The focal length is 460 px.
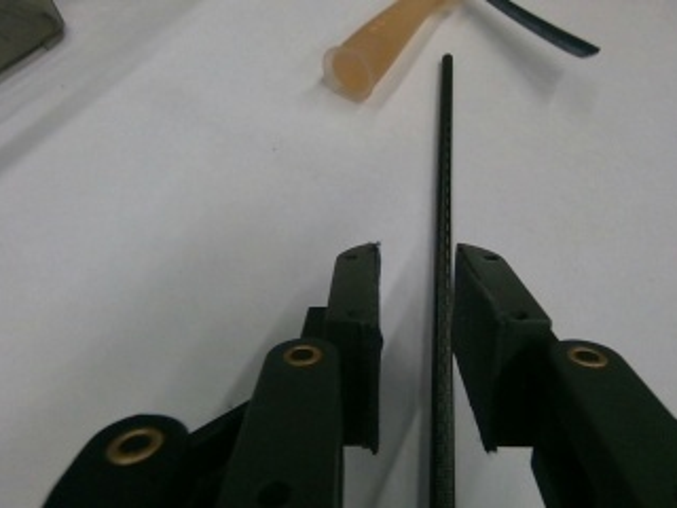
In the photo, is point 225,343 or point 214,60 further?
point 214,60

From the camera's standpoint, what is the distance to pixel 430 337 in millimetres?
125

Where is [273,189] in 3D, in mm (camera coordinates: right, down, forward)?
(-20, -21, 149)

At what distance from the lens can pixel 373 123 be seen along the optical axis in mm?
165

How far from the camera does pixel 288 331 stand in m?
0.125

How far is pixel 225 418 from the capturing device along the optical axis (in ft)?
0.228

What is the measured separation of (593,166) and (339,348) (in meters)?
0.133

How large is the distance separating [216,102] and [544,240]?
123mm

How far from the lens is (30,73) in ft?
0.562

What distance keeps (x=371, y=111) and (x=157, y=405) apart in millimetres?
118

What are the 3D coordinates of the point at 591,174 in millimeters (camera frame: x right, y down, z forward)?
(91, -29, 157)

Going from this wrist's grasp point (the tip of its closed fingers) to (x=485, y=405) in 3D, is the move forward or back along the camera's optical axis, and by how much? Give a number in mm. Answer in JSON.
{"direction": "back", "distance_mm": 34}

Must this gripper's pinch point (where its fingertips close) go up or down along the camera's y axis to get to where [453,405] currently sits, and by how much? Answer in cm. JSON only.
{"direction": "down", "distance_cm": 3.1}

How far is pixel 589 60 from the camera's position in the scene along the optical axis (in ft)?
0.624

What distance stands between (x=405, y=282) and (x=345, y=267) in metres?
0.044

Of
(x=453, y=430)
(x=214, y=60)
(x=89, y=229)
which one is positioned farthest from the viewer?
(x=214, y=60)

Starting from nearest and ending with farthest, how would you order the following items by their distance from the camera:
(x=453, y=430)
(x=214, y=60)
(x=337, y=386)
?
(x=337, y=386) < (x=453, y=430) < (x=214, y=60)

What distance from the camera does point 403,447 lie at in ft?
0.364

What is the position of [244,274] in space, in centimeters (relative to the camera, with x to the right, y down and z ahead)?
(-2.6, 0.6, 13.4)

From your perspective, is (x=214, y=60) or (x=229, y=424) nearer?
(x=229, y=424)

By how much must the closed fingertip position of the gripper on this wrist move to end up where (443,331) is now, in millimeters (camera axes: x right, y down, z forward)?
(10, 14, 13)

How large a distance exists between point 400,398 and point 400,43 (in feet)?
0.440

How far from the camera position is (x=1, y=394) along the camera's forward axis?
0.116 meters

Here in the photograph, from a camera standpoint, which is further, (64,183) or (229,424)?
(64,183)

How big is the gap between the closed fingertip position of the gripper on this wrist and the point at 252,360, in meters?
0.047

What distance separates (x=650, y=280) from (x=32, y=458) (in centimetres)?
17.3

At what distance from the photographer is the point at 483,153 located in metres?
0.160
